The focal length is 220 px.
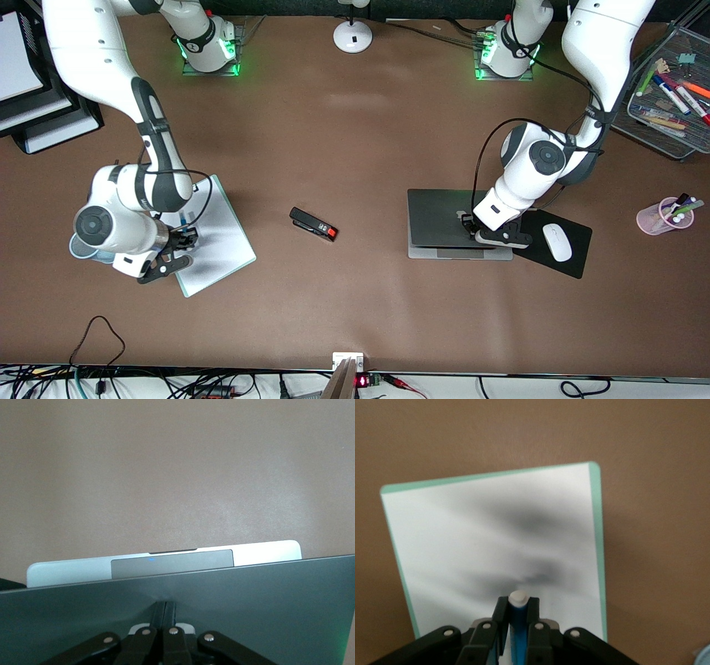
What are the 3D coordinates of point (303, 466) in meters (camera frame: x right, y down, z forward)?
(0.160, -0.088, 0.274)

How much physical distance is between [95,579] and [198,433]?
0.686 ft

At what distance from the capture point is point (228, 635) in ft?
0.576

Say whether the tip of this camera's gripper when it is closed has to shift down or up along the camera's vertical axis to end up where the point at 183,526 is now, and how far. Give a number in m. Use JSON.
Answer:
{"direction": "up", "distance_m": 0.072}

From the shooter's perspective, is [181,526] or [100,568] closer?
[100,568]

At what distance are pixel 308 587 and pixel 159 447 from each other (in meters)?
0.213

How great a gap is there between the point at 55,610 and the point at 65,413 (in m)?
0.222

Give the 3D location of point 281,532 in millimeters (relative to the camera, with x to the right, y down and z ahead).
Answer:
(125, -3, 261)

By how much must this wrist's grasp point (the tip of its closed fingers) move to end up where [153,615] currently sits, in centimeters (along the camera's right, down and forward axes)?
(-0.6, -0.9, -2.5)

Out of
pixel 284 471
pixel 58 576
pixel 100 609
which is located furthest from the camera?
pixel 284 471

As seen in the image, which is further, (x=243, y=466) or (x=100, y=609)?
(x=243, y=466)

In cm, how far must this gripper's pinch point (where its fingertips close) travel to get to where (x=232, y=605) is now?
5.4

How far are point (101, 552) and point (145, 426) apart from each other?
0.520ft

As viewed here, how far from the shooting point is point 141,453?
0.253 m

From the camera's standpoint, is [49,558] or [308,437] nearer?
[49,558]

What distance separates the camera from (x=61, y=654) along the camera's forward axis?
0.099m

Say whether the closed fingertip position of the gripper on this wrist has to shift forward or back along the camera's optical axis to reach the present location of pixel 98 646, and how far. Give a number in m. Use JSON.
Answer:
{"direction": "back", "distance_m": 0.060}

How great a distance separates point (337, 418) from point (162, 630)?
34.7cm

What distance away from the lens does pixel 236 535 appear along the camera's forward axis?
254mm

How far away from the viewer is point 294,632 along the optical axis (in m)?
0.180

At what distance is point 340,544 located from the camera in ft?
0.877

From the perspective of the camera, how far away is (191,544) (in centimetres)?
24.7

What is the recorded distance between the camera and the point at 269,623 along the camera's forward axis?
0.579 feet

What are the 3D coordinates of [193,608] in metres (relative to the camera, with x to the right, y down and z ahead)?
(0.011, 0.059, 0.169)

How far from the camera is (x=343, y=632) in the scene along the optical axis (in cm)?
18.3

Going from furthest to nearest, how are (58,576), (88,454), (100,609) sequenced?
(88,454) → (58,576) → (100,609)

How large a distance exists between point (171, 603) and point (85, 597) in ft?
0.213
